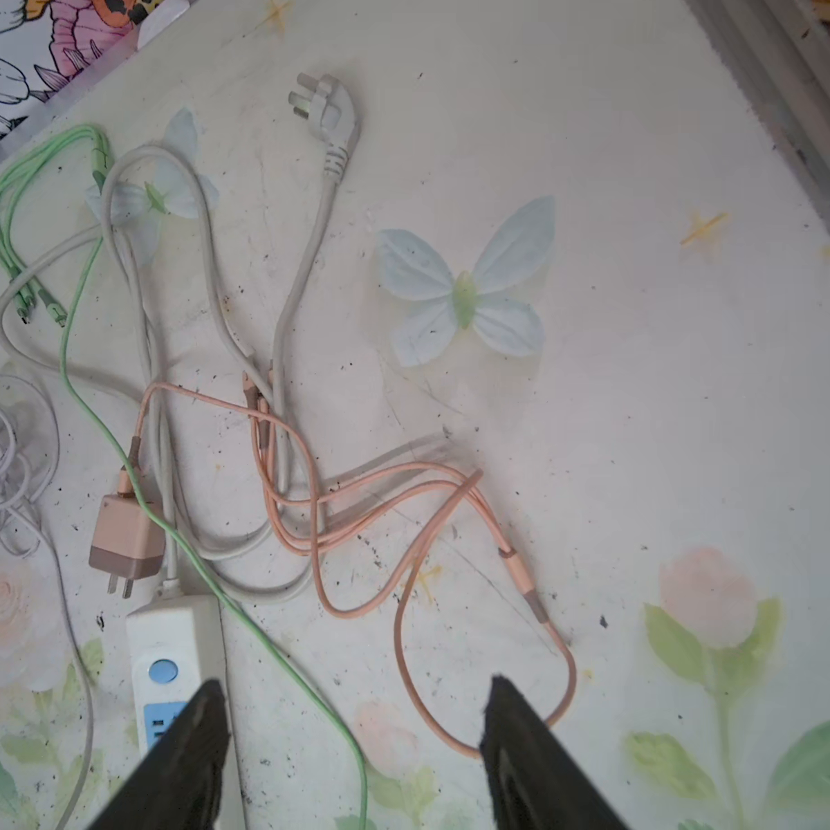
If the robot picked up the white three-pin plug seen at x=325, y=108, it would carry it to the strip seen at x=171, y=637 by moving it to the left in the frame.
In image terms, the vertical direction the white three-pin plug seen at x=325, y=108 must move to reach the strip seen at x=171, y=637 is down.
